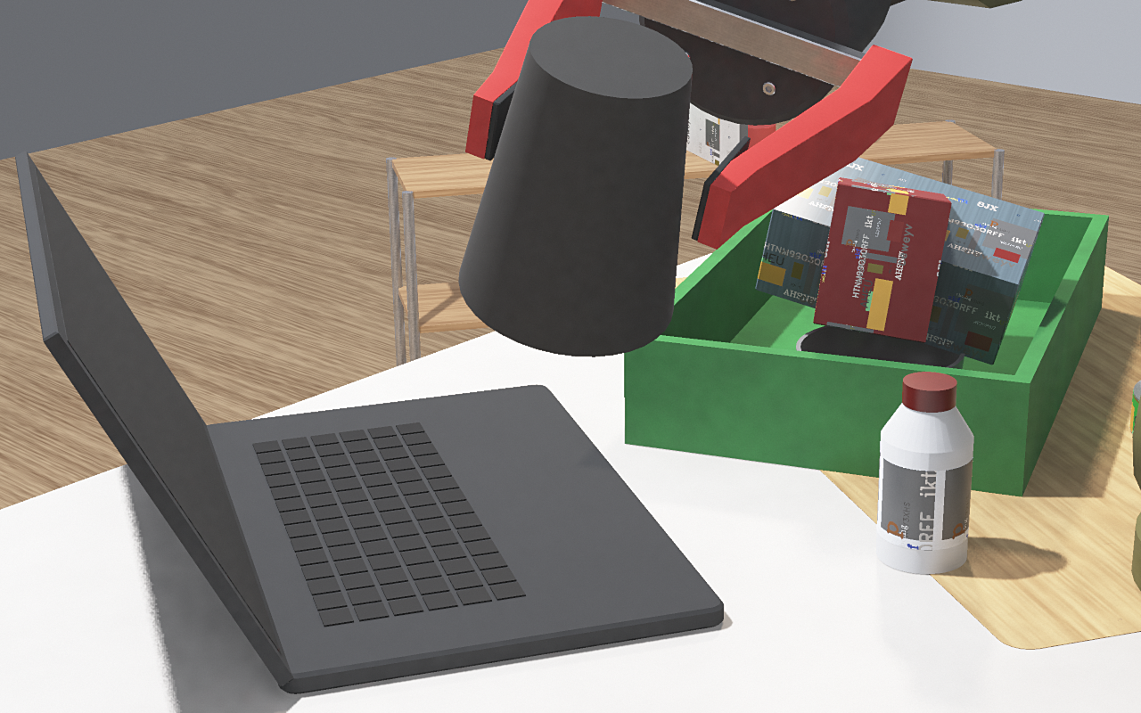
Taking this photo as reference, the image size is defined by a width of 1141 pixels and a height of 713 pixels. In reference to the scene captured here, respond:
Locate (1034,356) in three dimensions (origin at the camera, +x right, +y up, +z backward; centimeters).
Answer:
(29.0, 0.0, -123.5)

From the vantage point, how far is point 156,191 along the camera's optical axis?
544.0cm

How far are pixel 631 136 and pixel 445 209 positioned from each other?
467.0cm

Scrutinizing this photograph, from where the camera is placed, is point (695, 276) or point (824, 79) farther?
point (695, 276)

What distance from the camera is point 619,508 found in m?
1.184

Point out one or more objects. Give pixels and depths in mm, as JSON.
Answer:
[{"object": "box", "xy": [882, 259], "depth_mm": 1270}, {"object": "cup", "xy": [585, 192], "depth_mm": 578}]

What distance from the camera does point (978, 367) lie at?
1.421 m

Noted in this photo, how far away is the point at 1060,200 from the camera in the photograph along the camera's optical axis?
5.206 m

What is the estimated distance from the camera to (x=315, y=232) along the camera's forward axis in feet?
16.548

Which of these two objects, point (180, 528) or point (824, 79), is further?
point (180, 528)

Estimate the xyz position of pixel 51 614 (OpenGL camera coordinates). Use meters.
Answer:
(-0.287, -0.143, -1.094)

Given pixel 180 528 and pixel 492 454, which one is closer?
pixel 180 528

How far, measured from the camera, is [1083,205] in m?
5.155

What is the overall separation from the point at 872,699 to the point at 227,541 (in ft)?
1.148

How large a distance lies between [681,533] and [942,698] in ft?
0.757

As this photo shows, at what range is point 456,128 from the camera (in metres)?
6.058

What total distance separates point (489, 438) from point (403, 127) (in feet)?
16.025

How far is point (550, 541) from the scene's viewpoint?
1143 millimetres
